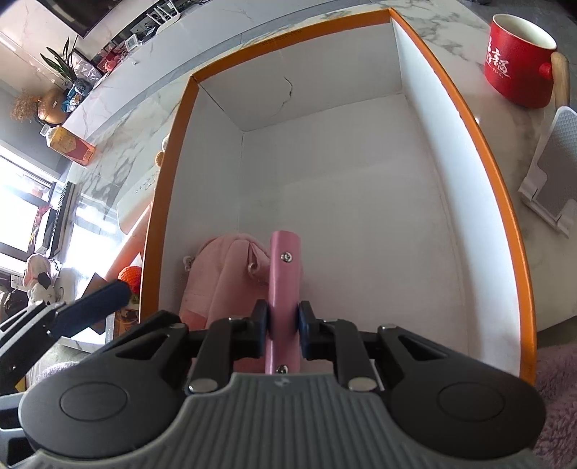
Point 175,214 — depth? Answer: 20.1 cm.
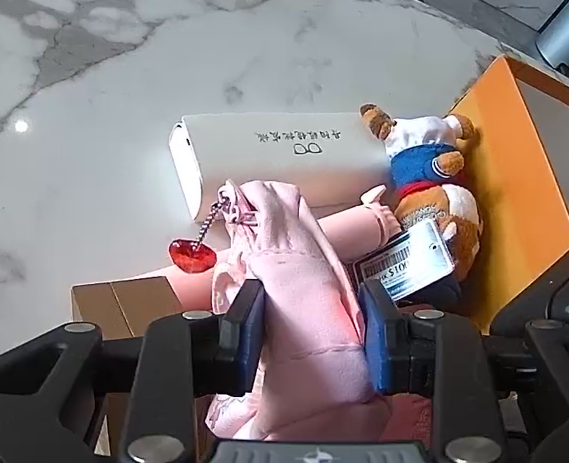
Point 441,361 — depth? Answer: 8.5 cm.
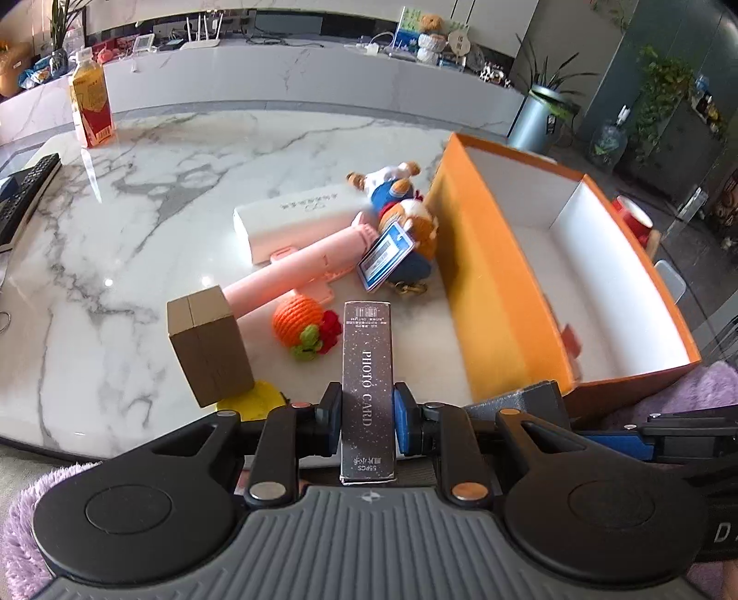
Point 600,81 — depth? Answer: 165.7 cm.
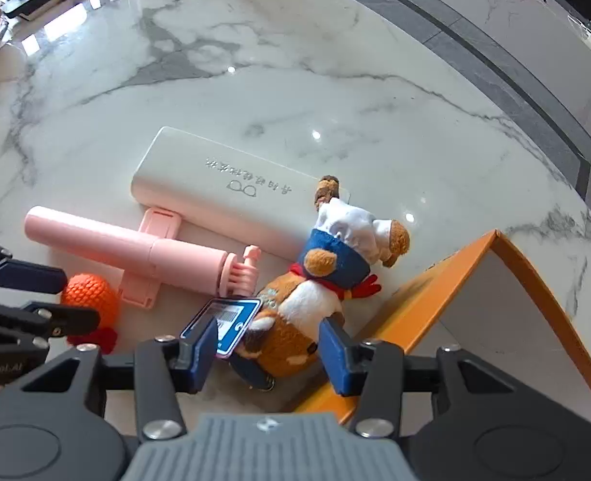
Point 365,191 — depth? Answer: 30.6 cm.
